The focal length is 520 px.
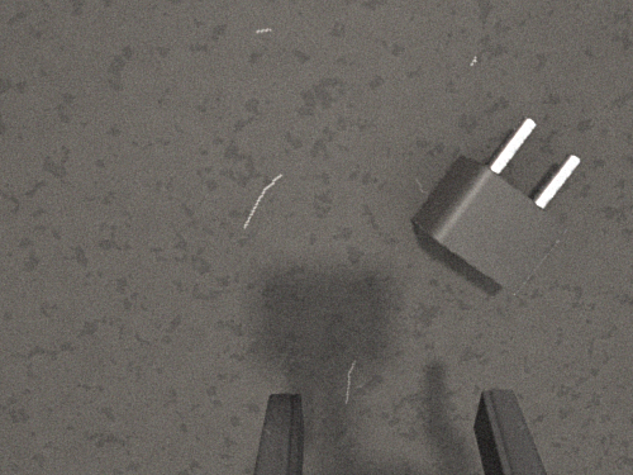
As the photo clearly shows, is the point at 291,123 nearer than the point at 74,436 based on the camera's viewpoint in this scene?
Yes

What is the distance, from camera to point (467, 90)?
0.155 m

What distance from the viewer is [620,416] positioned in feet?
0.658

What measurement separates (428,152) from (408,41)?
3.3 centimetres

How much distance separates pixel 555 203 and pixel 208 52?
118mm

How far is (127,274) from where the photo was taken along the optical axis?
0.525 feet

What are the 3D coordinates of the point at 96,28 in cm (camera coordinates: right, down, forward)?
(-5.8, -5.5, 13.8)

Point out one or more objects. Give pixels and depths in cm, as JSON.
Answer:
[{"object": "plug", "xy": [495, 214], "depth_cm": 14.5}]

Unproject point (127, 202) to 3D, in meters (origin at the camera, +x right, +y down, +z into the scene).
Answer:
(-0.055, -0.010, 0.153)

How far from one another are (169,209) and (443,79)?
90mm

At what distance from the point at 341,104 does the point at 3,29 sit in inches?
3.56

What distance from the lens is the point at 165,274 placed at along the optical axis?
0.530ft

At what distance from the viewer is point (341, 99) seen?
0.151 m

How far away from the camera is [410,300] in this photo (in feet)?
0.572

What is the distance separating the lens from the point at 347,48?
0.147 metres

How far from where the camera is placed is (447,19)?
0.147m
